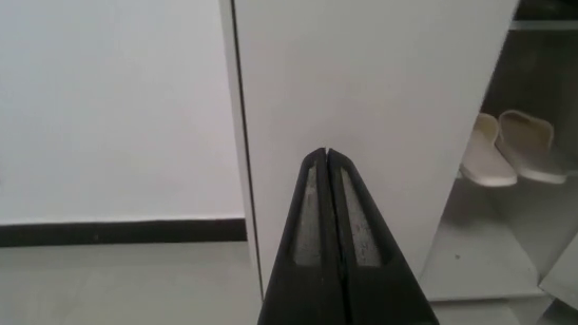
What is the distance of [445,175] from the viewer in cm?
37.3

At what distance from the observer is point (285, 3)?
26.0 cm

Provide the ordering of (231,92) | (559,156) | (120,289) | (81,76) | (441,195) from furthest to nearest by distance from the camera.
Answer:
(120,289) > (81,76) > (559,156) > (441,195) > (231,92)

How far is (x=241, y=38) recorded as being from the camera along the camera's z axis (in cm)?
27.2

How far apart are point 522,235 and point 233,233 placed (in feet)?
1.849

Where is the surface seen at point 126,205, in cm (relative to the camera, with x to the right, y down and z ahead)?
(-34.2, 9.0, 73.3)

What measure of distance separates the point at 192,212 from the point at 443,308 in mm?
536

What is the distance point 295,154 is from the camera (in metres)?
0.339

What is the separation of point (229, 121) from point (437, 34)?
1.349 ft

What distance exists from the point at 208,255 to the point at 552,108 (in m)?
0.689

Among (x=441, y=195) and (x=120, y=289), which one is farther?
(x=120, y=289)

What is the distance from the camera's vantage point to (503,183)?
421 mm

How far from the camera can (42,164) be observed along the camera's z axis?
67.0cm

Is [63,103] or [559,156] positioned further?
[63,103]

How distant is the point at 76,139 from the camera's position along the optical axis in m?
0.641

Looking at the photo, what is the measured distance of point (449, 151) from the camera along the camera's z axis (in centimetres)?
35.4

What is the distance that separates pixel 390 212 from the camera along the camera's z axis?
1.313ft

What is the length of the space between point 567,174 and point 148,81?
650 millimetres

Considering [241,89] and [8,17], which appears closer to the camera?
[241,89]

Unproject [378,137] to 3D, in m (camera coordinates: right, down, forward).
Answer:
(0.086, -0.024, 0.337)

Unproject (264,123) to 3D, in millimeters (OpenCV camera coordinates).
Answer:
(-22, -35, 317)

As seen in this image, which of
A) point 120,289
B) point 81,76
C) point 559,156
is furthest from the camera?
point 120,289

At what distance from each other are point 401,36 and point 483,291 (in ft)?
1.512
